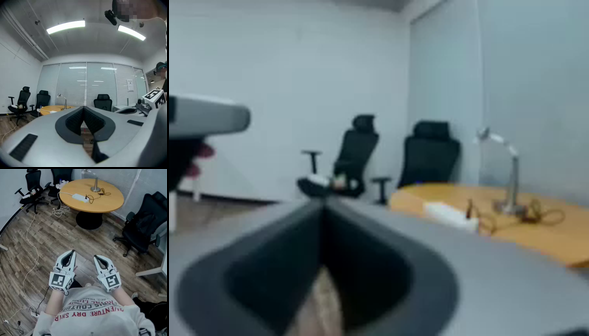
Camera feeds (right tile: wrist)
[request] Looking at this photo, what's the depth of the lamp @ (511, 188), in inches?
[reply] Approximately 41.5 inches.
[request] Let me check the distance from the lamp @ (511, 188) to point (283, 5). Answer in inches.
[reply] They're about 109.8 inches apart.
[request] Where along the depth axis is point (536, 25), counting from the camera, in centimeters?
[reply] Roughly 123.6 centimeters.
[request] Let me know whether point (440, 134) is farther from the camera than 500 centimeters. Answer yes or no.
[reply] no
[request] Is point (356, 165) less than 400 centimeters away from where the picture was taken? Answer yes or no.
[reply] yes
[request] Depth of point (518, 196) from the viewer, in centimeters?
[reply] Approximately 136.0 centimeters.
